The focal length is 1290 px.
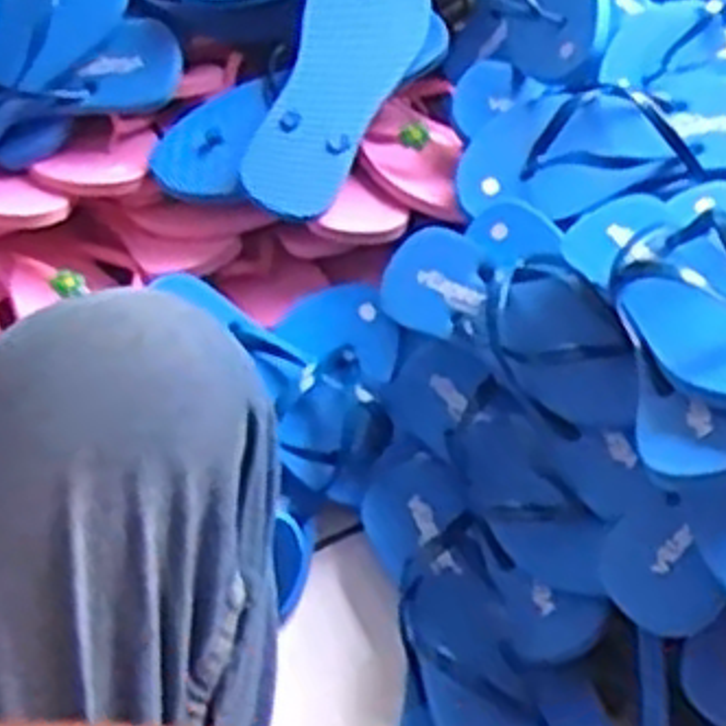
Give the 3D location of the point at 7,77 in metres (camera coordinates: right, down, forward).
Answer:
(-0.242, -0.194, 0.873)

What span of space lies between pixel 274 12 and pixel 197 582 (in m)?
0.56

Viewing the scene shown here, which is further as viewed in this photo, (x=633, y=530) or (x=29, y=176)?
(x=29, y=176)

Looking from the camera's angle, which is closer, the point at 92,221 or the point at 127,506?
the point at 127,506

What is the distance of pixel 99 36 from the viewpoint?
0.89m

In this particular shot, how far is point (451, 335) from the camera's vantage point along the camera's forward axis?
2.740 ft

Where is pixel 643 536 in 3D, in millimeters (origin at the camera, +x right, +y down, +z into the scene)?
(155, 95, 722)

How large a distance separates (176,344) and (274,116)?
45.6 cm

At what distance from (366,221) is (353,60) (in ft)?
0.38

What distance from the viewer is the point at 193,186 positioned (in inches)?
35.14

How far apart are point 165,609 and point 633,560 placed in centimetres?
35.9

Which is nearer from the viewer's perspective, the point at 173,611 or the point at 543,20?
the point at 173,611

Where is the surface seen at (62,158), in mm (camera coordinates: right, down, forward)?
(-217, -148, 933)

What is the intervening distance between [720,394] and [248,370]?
0.922ft

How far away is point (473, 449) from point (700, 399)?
21.4cm

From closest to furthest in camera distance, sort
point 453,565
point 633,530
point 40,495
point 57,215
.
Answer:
point 40,495
point 633,530
point 453,565
point 57,215

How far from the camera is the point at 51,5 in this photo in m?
0.87

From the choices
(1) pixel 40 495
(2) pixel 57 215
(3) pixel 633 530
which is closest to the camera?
(1) pixel 40 495

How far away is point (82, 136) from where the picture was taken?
92.4 cm

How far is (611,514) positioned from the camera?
745 mm

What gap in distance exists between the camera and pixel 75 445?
42.4 cm

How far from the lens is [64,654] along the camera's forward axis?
1.391ft

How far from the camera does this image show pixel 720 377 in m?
0.65
